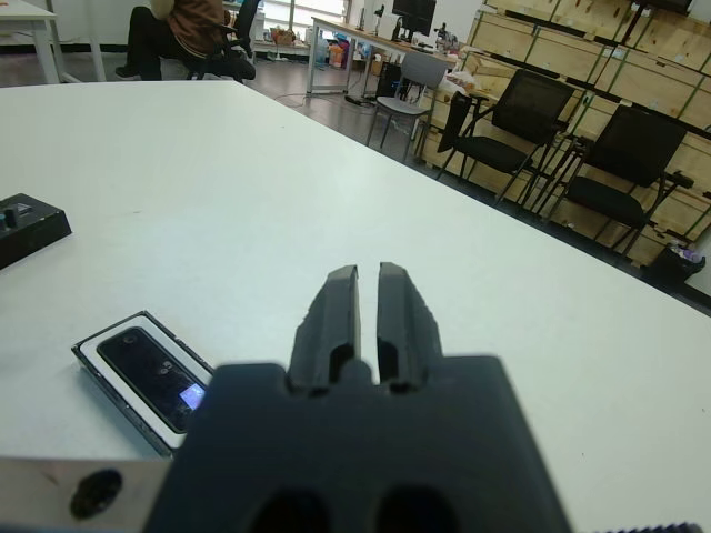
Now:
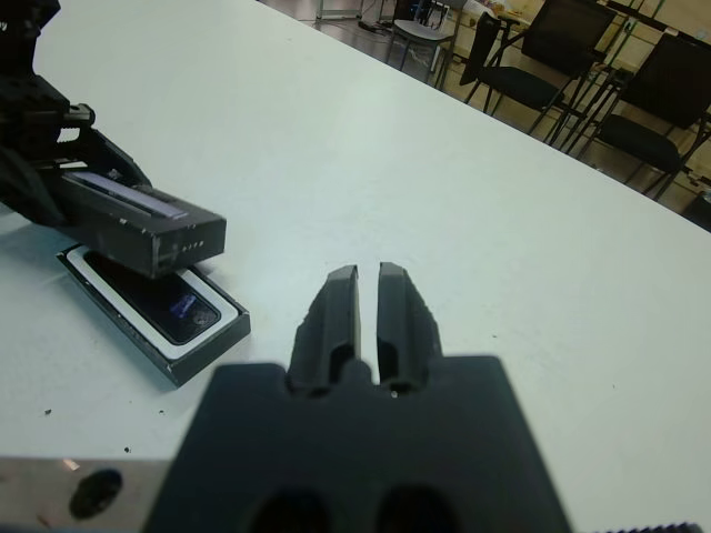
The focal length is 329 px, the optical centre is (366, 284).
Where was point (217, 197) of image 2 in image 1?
[217, 281]
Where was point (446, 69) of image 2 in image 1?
[424, 138]
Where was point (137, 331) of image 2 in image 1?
[144, 421]
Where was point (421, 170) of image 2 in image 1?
[402, 247]
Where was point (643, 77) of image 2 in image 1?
[603, 143]
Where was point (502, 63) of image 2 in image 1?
[475, 134]
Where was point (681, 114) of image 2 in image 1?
[641, 175]
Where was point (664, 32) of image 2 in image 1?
[620, 104]
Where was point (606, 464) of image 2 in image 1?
out of view
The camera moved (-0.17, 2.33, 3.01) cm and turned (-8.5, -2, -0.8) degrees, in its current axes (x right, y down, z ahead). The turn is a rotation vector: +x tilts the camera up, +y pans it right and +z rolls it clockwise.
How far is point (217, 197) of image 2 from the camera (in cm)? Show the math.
In image 1: (217, 281)
Lens distortion: small
With the camera's turn undone = (217, 281) rotated by (8.5, 2, 0.8) degrees = (229, 230)
Shift in y = 230 - 197 = 33 px
Pixels from centre = 230 - 284 = -54 px
Depth = (focal length * move down - pixels from centre * move ahead) / shift = (329 * 2.33 - (-54) * 3.01) / 33 = (766.57 - (-162.54)) / 33 = 929.11 / 33 = 28.2 cm
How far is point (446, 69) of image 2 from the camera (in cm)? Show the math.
In image 1: (424, 138)
Lens distortion: small
With the camera's turn undone = (424, 138) rotated by (8.5, 2, 0.8) degrees = (444, 75)
Shift in y = 75 - 69 = 6 px, too small to triangulate
Depth ~ 265.3 cm
